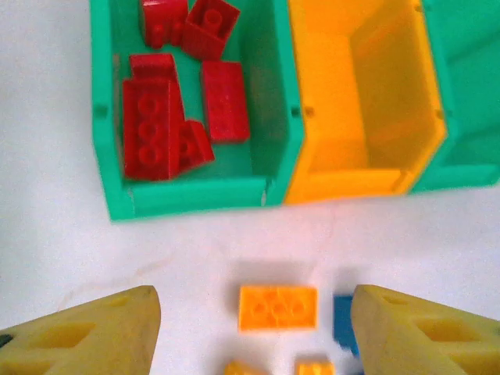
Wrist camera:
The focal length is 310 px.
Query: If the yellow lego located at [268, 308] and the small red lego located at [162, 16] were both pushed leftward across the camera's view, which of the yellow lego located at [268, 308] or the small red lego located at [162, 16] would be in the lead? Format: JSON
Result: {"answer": "the small red lego"}
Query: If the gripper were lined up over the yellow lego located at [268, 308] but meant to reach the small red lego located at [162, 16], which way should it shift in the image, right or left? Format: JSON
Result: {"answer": "left"}
